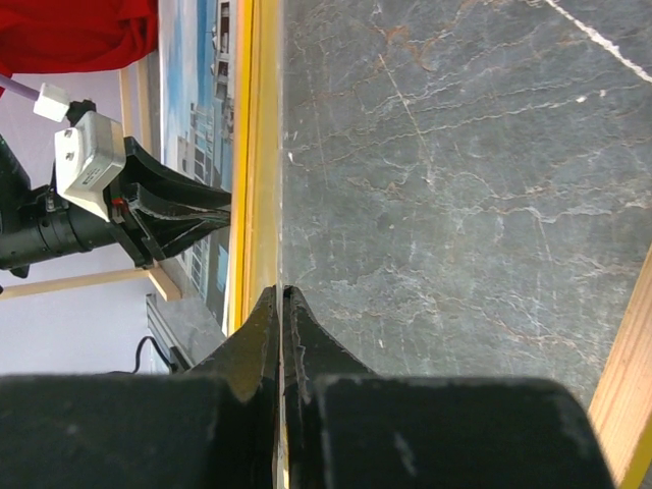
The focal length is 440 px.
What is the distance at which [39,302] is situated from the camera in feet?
2.599

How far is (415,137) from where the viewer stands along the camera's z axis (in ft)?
0.772

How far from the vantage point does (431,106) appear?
0.225m

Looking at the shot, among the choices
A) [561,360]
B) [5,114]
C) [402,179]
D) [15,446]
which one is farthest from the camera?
[5,114]

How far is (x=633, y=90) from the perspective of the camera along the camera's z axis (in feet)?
0.508

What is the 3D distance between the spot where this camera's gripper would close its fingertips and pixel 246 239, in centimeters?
28.7

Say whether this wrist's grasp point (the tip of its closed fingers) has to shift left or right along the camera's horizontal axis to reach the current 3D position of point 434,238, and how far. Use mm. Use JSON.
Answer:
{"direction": "right", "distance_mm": 70}

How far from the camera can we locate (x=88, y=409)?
31 millimetres

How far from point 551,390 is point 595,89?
16.5 cm

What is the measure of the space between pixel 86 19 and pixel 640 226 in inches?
25.65

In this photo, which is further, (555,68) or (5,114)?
(5,114)

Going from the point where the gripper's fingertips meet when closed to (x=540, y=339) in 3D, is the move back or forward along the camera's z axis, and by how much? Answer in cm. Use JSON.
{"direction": "forward", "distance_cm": 4.3}

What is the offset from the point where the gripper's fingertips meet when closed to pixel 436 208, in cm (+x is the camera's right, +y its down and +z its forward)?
(7.1, -3.6, 8.1)

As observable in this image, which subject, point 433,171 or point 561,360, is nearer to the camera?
point 561,360

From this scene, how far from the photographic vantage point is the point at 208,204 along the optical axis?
386 mm

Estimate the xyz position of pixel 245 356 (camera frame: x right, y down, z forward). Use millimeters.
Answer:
(-16, 22, 85)

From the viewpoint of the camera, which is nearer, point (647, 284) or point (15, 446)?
point (15, 446)

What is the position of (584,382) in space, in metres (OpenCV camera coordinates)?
(0.099, 0.053, 0.179)

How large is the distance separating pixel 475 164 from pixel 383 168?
6.2cm

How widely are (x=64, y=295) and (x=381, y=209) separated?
2.570 feet

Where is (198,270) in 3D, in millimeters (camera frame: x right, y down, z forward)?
(-166, 34, 558)

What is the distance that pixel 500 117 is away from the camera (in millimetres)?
195

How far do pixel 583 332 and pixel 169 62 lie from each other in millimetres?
569

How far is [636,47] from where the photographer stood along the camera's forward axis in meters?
0.153

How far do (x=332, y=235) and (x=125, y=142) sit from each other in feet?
0.610

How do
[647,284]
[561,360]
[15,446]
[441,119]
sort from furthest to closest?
[441,119] > [561,360] > [647,284] > [15,446]

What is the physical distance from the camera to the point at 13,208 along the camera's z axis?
311 mm
